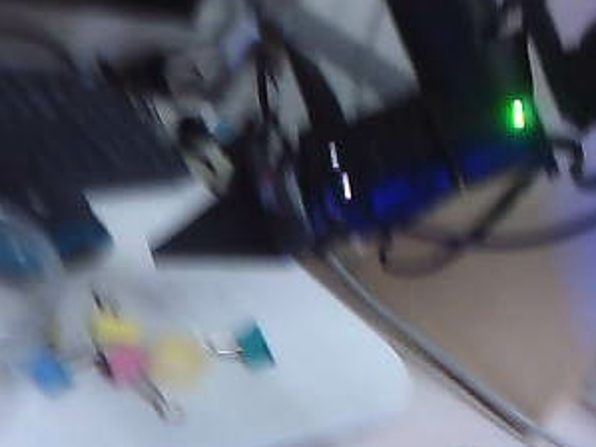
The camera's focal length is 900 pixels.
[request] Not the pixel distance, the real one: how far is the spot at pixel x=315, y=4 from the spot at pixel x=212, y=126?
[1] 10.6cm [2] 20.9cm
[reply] [2] 20.9cm
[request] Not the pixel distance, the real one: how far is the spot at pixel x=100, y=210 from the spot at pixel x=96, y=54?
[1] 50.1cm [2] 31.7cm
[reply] [2] 31.7cm
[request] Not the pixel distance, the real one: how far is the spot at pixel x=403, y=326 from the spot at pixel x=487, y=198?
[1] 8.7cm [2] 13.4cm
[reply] [2] 13.4cm
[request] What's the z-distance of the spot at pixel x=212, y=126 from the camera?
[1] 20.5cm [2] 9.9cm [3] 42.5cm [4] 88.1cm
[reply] [4] 88.1cm
